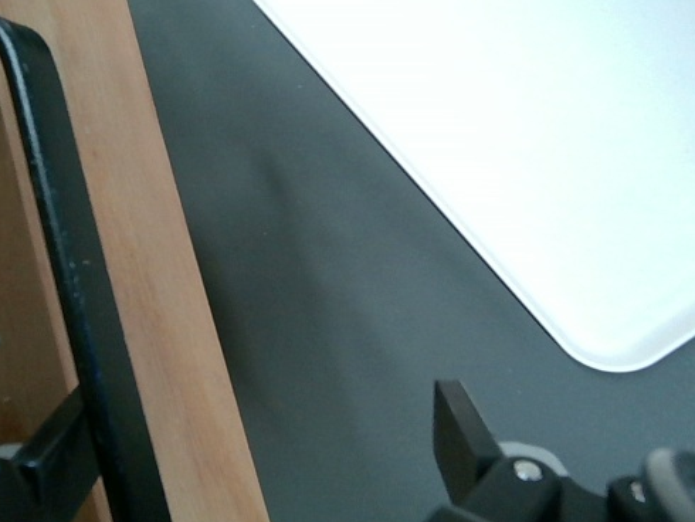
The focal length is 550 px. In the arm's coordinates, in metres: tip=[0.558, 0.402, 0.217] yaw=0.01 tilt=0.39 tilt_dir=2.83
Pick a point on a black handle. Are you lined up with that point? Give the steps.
Black handle: at (56, 216)
Going straight down, the gripper lands at: (414, 275)
Offset right in the image ≈ -0.036 m
Offset up in the image ≈ 0.051 m
Image right, in the arm's axes = (cos(yaw), sin(yaw)) = (cos(0.01), sin(0.01)) = (1.000, 0.010)
Image up, in the arm's axes = (-sin(yaw), cos(yaw)) = (-0.010, 1.000)
Move = offset right * image right + offset up * image up = -0.036 * (1.000, 0.010) + 0.051 * (-0.010, 1.000) = (-0.037, 0.051) m
Target = tip + move = (0.558, 0.402) + (-0.037, 0.051) = (0.521, 0.453) m
Length of the move = sqrt((-0.037)^2 + 0.051^2) = 0.063 m
Lined up (within 0.02 m)? 0.063 >= 0.02, so no
